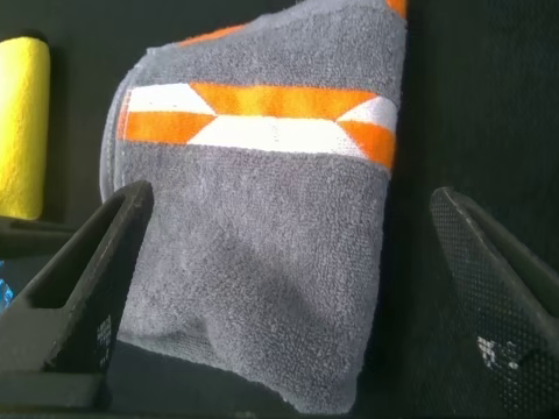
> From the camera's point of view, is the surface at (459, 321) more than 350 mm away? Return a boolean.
false
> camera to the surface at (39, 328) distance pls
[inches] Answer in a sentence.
In this image, the depth of the surface at (39, 328) is roughly 2.5 in.
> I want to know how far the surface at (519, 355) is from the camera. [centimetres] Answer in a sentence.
Looking through the camera, the surface at (519, 355) is about 8.6 cm away.
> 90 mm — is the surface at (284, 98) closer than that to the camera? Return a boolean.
false
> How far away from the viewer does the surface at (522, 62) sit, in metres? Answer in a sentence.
From the lens, the surface at (522, 62) is about 0.183 m away.
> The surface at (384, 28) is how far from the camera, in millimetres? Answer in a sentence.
From where the picture was taken, the surface at (384, 28) is about 176 mm away.
